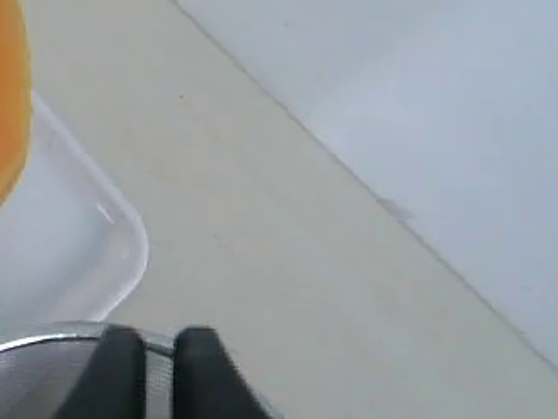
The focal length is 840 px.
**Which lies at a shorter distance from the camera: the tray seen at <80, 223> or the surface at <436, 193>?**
the tray seen at <80, 223>

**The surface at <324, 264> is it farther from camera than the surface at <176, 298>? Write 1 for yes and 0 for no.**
1

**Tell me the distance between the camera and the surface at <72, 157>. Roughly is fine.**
41 cm

